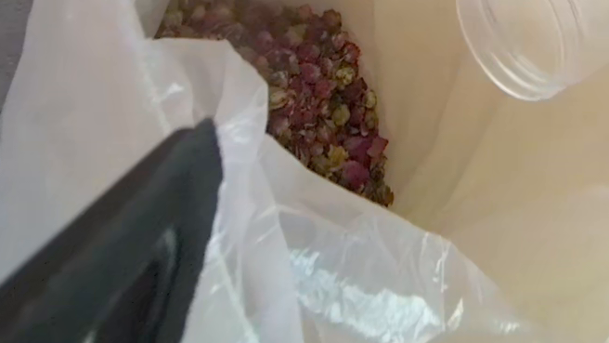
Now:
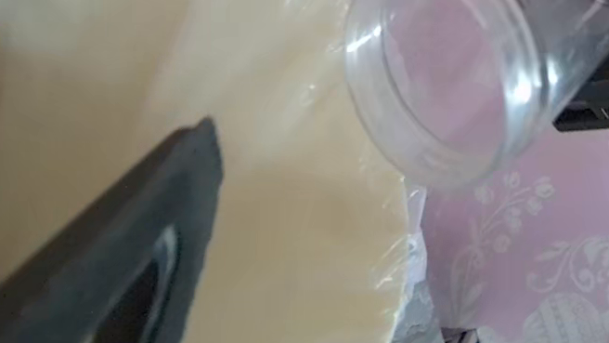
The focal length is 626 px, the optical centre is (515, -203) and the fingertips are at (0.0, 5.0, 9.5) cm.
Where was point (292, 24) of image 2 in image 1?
out of view
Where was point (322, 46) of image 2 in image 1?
out of view
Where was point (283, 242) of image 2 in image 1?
[602, 102]
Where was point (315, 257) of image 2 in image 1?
out of view
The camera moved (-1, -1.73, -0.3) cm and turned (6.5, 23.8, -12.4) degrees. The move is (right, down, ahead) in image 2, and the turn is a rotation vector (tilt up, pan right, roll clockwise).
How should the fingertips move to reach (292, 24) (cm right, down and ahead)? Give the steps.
In image 1: out of view, so can't triangulate
Estimated depth ≈ 26.8 cm
Right of the camera ≈ -9.5 cm
Down from the camera ≈ 9.1 cm
From the fingertips = (right, down, depth) − fingertips = (-9.5, 9.1, 26.8) − (0.0, 5.0, 9.5) = (-9.5, 4.1, 17.3) cm
Would closing now pinch that exact spot? no
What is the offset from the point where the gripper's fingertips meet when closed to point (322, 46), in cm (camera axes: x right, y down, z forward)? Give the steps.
In image 1: out of view, so can't triangulate
Estimated depth ≈ 27.1 cm
Right of the camera ≈ -8.4 cm
Down from the camera ≈ 10.1 cm
From the fingertips = (right, down, depth) − fingertips = (-8.4, 10.1, 27.1) − (0.0, 5.0, 9.5) = (-8.4, 5.1, 17.6) cm
Would closing now pinch that exact spot? no
